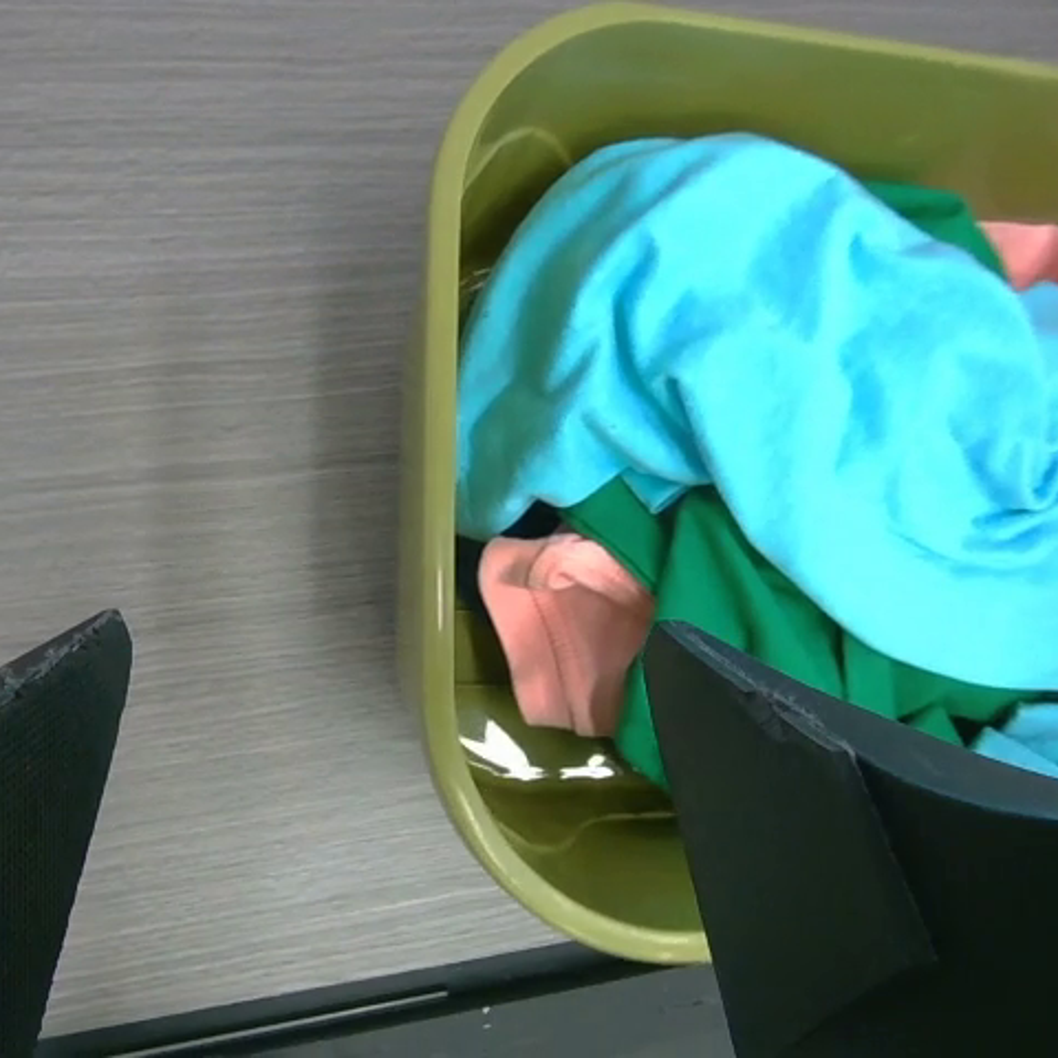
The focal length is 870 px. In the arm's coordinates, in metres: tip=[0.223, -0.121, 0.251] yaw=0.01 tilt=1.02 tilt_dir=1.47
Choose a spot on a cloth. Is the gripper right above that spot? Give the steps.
Cloth: at (708, 314)
Going straight down, the gripper lands at: (304, 648)
Error right in the image ~ 0.119 m
Error up in the image ~ 0.106 m
Image right, in the arm's axes = (cos(yaw), sin(yaw)) = (cos(0.01), sin(0.01)) = (1.000, 0.010)
Image up, in the arm's axes = (-sin(yaw), cos(yaw)) = (-0.010, 1.000)
Move = error right * image right + error up * image up = 0.119 * (1.000, 0.010) + 0.106 * (-0.010, 1.000) = (0.118, 0.107) m
Target = tip + move = (0.223, -0.121) + (0.118, 0.107) = (0.341, -0.014) m
Distance to move = sqrt(0.118**2 + 0.107**2) = 0.159 m
Lined up (within 0.02 m)? 0.159 >= 0.02, so no
